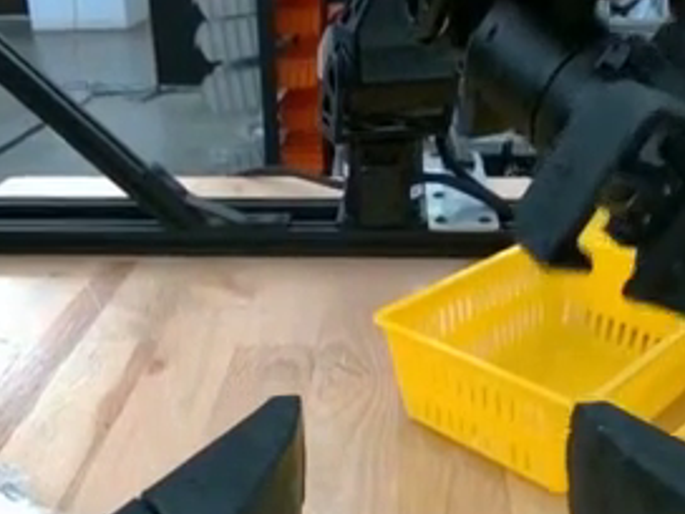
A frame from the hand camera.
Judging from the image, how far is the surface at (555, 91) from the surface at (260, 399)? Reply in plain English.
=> Close to 21.4 centimeters.
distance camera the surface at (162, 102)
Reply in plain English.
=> About 381.1 centimeters from the camera.
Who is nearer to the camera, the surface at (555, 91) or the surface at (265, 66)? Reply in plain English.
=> The surface at (555, 91) sits closer.
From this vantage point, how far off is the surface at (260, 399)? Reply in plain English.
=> The surface at (260, 399) sits about 41.7 centimeters away.
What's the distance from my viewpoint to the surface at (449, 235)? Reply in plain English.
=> Somewhere near 57.2 centimeters.
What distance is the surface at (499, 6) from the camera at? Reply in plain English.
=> Somewhere near 32.4 centimeters.
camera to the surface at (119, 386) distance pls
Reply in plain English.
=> Estimated at 43.1 centimeters.
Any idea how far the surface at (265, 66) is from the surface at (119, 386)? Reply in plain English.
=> ~218.6 centimeters
